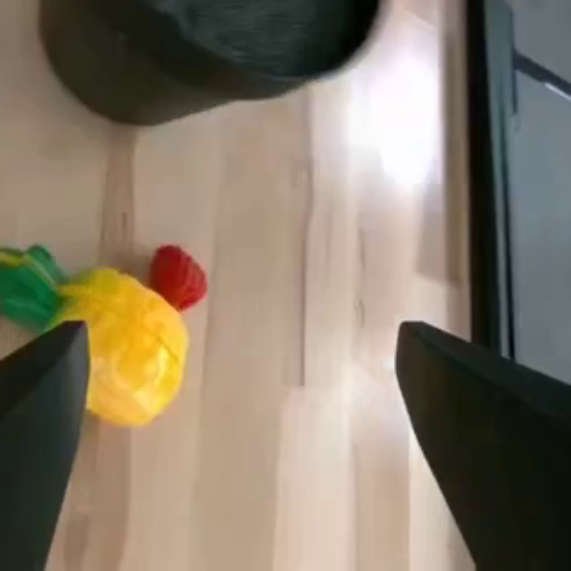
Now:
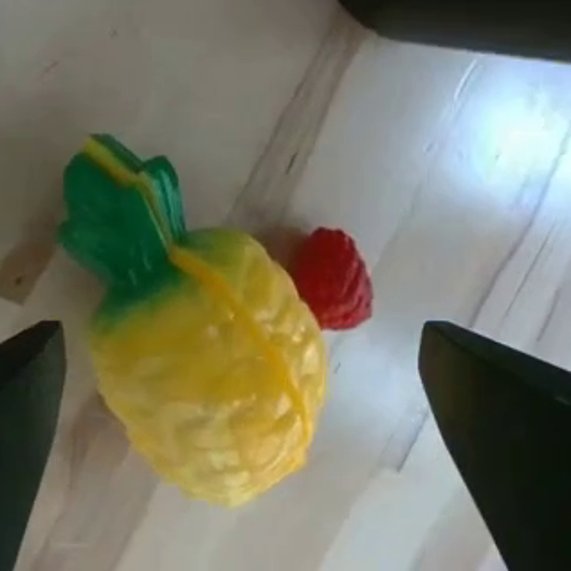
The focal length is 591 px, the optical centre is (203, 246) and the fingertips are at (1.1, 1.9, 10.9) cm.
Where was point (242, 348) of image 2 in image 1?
[109, 321]
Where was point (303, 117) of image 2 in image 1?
[118, 190]
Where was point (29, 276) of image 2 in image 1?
out of view
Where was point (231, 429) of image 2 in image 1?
[122, 366]
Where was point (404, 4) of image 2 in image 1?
[156, 102]
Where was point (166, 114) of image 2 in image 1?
[33, 221]
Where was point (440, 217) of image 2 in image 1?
[242, 211]
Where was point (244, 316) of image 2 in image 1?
[106, 304]
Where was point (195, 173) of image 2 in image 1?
[64, 246]
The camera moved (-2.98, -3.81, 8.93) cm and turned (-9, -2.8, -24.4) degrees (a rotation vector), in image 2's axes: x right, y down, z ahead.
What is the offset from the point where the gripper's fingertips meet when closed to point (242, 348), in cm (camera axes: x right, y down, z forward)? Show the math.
Same point in image 1: (109, 321)
Lens distortion: small
With the camera's turn undone = (109, 321) rotated by (9, 2.8, 24.4) degrees = (135, 191)
Parallax in y = 191 - 348 = -157 px
Pixels from centre = 191 - 246 = -55 px
Depth = (focal length · move down - pixels from centre · move ahead) / parallax = (591 · (-3.81) - (-55) · 8.93) / (-157) = (-2251.71 - (-491.15)) / (-157) = -1760.56 / (-157) = 11.2 cm
Right of the camera = (x - centre x) · depth / focal length = (242 - 203) · 11.2 / 591 = 0.7 cm
Down from the camera = (y - centre y) · depth / focal length = (348 - 246) · 11.2 / 591 = 1.9 cm
Offset = (right, down, depth) - fingertips = (0.7, 1.9, 11.2) - (1.1, 1.9, 10.9) = (-0.4, 0.0, 0.3) cm
Is that point where the fingertips would close? yes
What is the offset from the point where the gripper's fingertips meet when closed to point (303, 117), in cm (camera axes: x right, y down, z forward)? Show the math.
Same point in image 1: (118, 190)
Lens distortion: small
With the camera's turn undone = (118, 190) rotated by (9, 2.8, 24.4) degrees = (196, 72)
Parallax in x = 196 - 303 = -107 px
Pixels from centre = 196 - 203 = -7 px
Depth = (focal length · move right - pixels from centre · move ahead) / parallax = (591 · (-2.98) - (-7) · 8.93) / (-107) = (-1761.18 - (-62.51)) / (-107) = -1698.67 / (-107) = 15.9 cm
Right of the camera = (x - centre x) · depth / focal length = (303 - 203) · 15.9 / 591 = 2.7 cm
Down from the camera = (y - centre y) · depth / focal length = (117 - 246) · 15.9 / 591 = -3.5 cm
Offset = (right, down, depth) - fingertips = (2.7, -3.5, 15.9) - (1.1, 1.9, 10.9) = (1.6, -5.4, 5.0) cm
Is that point where the fingertips would close? no
